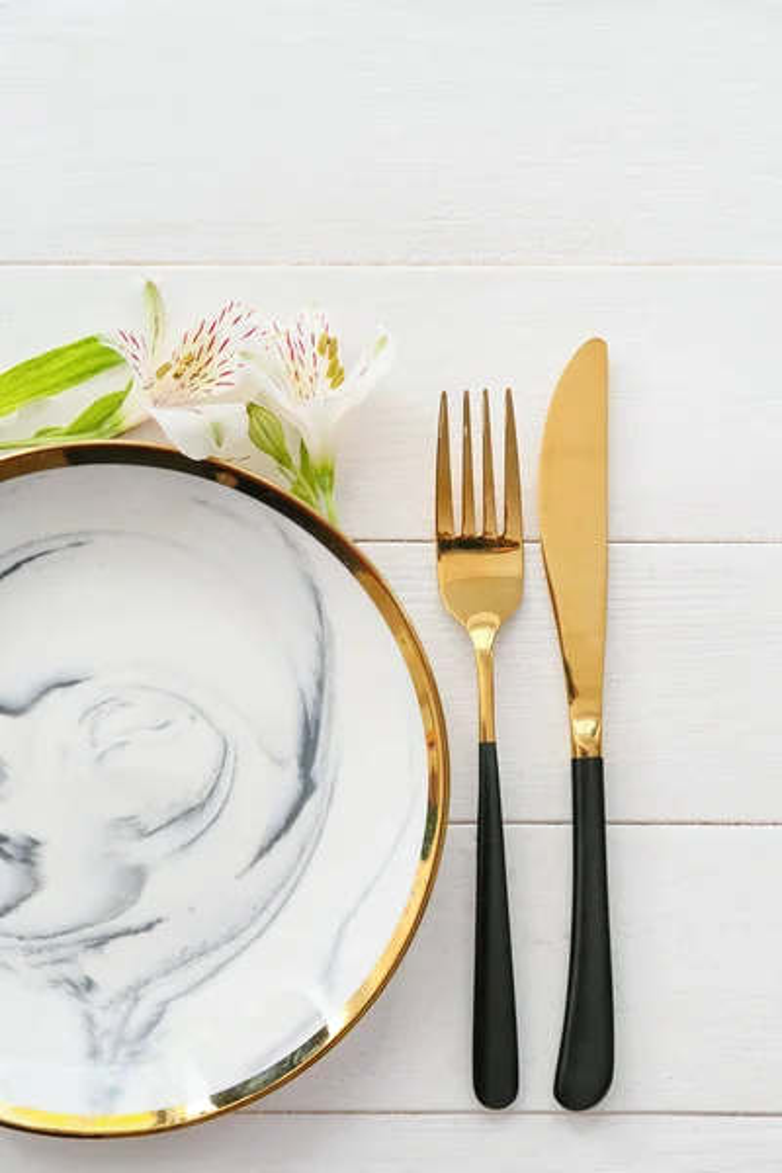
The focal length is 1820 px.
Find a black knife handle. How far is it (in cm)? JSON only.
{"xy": [493, 953], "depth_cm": 52.3}
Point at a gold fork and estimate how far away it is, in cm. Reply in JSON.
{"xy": [483, 614], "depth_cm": 54.0}
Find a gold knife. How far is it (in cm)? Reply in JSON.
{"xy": [581, 679], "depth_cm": 54.0}
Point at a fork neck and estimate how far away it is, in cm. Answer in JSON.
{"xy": [485, 679], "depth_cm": 53.7}
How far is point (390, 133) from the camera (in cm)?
56.0
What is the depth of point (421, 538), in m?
0.551
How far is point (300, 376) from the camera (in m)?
0.526
